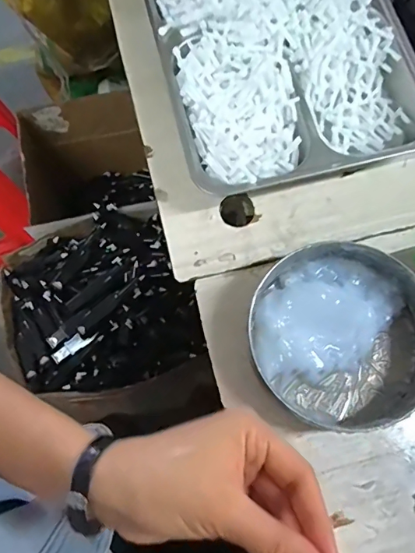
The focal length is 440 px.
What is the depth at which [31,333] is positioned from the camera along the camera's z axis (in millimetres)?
700

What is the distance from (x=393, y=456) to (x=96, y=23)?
2.244 ft

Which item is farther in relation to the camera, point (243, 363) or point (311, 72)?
point (311, 72)

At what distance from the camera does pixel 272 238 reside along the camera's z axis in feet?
1.287

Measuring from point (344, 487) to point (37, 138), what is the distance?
32.28 inches

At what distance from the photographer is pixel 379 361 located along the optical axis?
35.8 cm

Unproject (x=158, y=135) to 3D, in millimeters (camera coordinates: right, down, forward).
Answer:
(-47, -134, 426)

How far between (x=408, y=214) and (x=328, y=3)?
201 mm

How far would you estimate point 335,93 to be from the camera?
16.67 inches

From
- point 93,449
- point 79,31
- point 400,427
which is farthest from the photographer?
point 79,31

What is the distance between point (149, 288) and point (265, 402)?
15.32 inches

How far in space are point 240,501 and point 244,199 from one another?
268mm

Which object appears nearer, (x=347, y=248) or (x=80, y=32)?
(x=347, y=248)

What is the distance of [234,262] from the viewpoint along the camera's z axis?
38.7cm

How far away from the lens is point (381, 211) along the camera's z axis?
0.403 meters

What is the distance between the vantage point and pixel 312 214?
0.399m

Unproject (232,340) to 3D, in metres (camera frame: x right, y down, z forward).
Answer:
(0.021, 0.055, 0.371)

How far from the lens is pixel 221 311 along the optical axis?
1.238 feet

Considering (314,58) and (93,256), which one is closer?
(314,58)

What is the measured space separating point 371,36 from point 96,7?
424 mm

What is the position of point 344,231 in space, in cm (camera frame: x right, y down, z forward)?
(12.1, -3.9, 39.5)

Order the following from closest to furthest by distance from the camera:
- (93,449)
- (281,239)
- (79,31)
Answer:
1. (93,449)
2. (281,239)
3. (79,31)

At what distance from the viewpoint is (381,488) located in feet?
1.082
